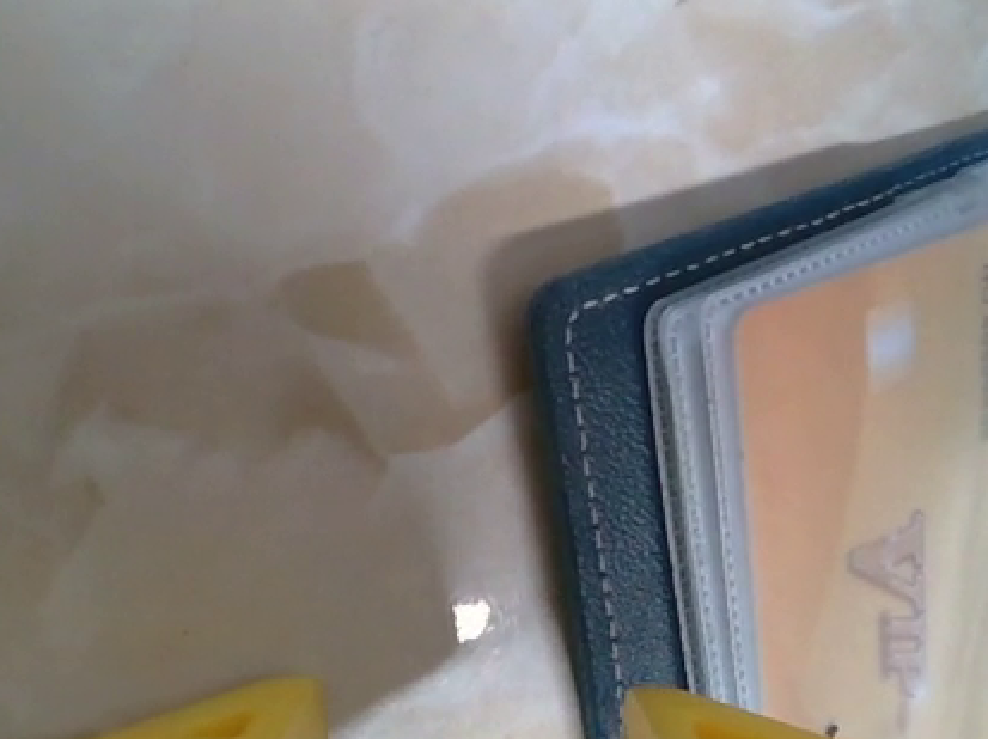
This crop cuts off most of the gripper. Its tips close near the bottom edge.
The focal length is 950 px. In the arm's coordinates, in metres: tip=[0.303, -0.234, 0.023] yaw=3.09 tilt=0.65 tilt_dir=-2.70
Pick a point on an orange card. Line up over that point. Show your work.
Orange card: at (864, 498)
Going straight down, the gripper lands at: (425, 692)
Error right in the image ≈ 0.059 m
Error up in the image ≈ 0.015 m
Image right, in the arm's axes = (cos(yaw), sin(yaw)) = (cos(3.09), sin(3.09)) = (-0.999, 0.052)
Image up, in the arm's axes = (-sin(yaw), cos(yaw)) = (-0.052, -0.999)
Move = error right * image right + error up * image up = 0.059 * (-0.999, 0.052) + 0.015 * (-0.052, -0.999) = (-0.060, -0.012) m
Target = tip + move = (0.303, -0.234) + (-0.060, -0.012) = (0.243, -0.246) m
Distance to move = sqrt((-0.060)^2 + (-0.012)^2) = 0.061 m
Lined up before moving (within 0.02 m)? 0.061 >= 0.02, so no
